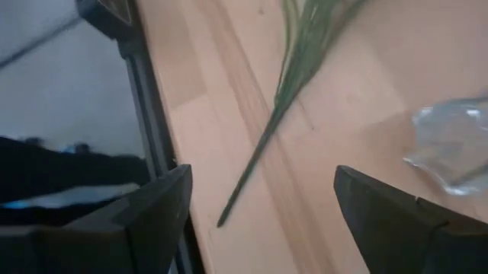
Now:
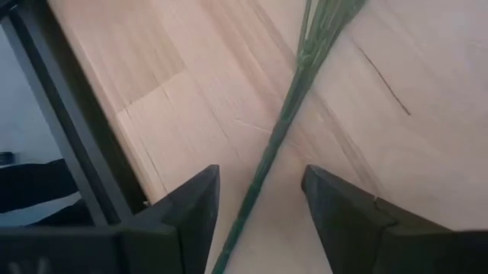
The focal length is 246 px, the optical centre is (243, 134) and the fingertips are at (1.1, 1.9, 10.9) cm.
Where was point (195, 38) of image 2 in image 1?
[215, 78]
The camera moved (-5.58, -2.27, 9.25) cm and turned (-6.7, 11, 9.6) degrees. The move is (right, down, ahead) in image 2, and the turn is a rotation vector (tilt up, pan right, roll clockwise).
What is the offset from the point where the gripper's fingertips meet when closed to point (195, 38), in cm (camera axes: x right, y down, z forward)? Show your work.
Match in image 1: (215, 78)
Lens distortion: small
With the camera's turn undone = (215, 78) rotated by (6.7, -11, -9.6) degrees = (151, 54)
Parallax in x = 151 - 195 = -44 px
Pixels from centre = 151 - 243 = -92 px
Depth = (focal length * move right - pixels from centre * move ahead) / parallax = (246 * (-5.58) - (-92) * 9.25) / (-44) = (-1372.68 - (-851)) / (-44) = -521.68 / (-44) = 11.9 cm
Right of the camera = (x - centre x) * depth / focal length = (195 - 243) * 11.9 / 246 = -2.3 cm
Down from the camera = (y - centre y) * depth / focal length = (38 - 134) * 11.9 / 246 = -4.6 cm
From the fingertips = (right, down, depth) - fingertips = (-2.3, -4.6, 11.9) - (1.1, 1.9, 10.9) = (-3.4, -6.5, 1.0) cm
Would closing now pinch that exact spot? no
